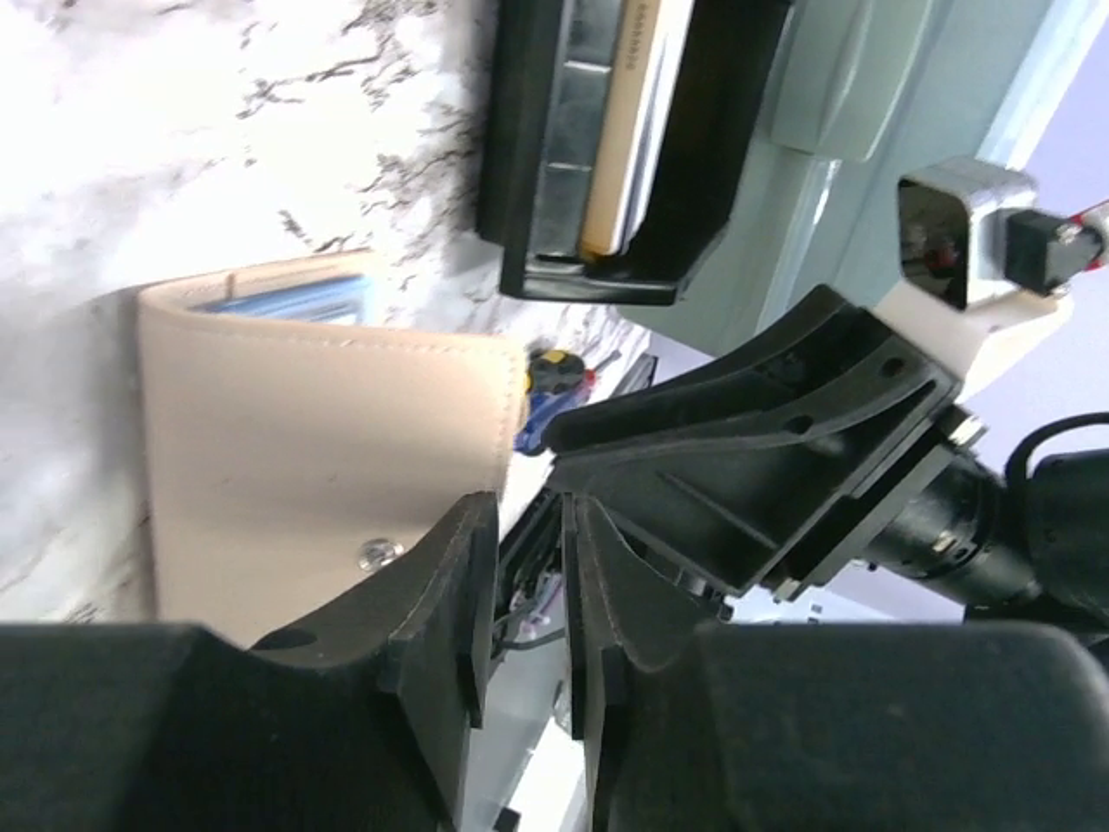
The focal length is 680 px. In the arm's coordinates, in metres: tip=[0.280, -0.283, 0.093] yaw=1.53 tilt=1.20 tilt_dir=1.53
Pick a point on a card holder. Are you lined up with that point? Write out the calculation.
Card holder: at (305, 442)
Going straight down, the gripper lands at: (241, 415)
Gap right in the image ~ -0.014 m (as if seen from straight overhead; perspective puts the point's pixel right of the landing spot)
Gap up in the image ~ 0.021 m (as if seen from straight overhead; perspective puts the point's pixel below the landing spot)
Image right, in the arm's axes = (cos(yaw), sin(yaw)) = (cos(1.53), sin(1.53)) = (0.041, 0.999)
Image up, in the arm's axes = (-sin(yaw), cos(yaw)) = (-0.999, 0.041)
Move = gap right * image right + gap up * image up = -0.014 * (0.041, 0.999) + 0.021 * (-0.999, 0.041) = (-0.022, -0.013) m
Goal = tip + move = (0.280, -0.283) + (-0.022, -0.013) = (0.258, -0.296) m
Length of the move = sqrt((-0.022)**2 + (-0.013)**2) = 0.026 m
Lined up (within 0.02 m)? 0.026 >= 0.02, so no
